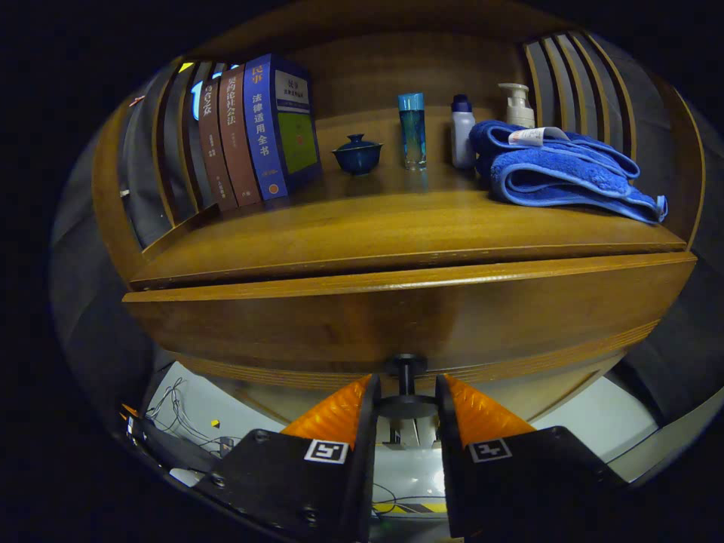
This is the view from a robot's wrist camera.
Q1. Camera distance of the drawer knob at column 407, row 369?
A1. Its depth is about 120 mm.

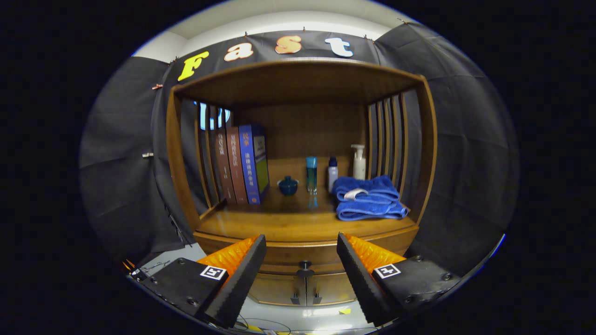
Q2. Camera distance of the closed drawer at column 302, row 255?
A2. Its depth is about 256 mm.

